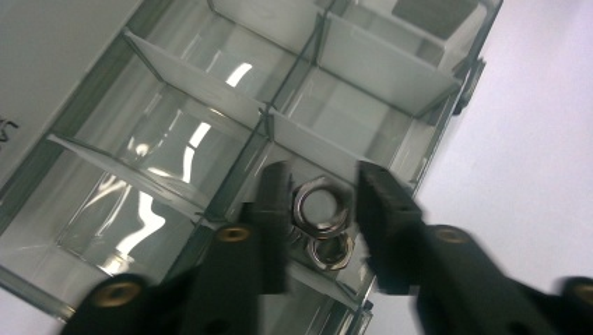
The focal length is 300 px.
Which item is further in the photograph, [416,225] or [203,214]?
[203,214]

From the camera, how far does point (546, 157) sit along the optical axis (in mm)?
161

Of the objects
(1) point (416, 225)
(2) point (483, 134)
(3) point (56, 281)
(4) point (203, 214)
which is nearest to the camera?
(1) point (416, 225)

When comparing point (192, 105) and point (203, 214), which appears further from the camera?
point (192, 105)

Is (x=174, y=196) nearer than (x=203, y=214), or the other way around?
(x=203, y=214)

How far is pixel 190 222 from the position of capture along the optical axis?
14.4cm

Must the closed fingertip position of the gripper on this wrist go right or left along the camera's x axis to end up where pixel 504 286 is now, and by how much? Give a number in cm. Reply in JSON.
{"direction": "right", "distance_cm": 2.5}

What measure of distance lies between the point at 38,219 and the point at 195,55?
0.108m

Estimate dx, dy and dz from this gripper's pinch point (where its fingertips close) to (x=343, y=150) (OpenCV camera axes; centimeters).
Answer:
(0.7, -1.3, 0.1)

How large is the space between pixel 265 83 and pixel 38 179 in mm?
104

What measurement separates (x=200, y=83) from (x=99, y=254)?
0.092 meters

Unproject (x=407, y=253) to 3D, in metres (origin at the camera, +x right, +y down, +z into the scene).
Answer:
(0.025, 0.019, 0.067)

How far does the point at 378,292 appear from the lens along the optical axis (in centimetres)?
14.4

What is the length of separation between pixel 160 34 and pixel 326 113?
0.097 metres

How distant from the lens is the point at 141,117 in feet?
0.494

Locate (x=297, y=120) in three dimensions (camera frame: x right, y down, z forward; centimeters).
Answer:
(0.1, -2.4, 15.5)

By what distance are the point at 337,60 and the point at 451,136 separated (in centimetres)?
7.2

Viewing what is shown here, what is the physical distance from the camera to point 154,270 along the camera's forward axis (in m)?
0.139

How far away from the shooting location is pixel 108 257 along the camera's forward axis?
0.138 metres

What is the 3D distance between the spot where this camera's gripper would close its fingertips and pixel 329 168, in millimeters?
37

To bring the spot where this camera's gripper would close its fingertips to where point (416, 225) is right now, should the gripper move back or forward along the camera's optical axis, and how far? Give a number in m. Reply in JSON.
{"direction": "back", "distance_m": 0.045}

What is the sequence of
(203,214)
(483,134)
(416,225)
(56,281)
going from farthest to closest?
(483,134)
(56,281)
(203,214)
(416,225)

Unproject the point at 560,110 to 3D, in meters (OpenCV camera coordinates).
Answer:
(0.147, -0.031, 0.166)

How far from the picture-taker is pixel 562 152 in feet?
0.532

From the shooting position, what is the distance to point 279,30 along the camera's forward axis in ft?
0.494

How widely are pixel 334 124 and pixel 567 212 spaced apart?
129 mm

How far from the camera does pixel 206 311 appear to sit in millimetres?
47
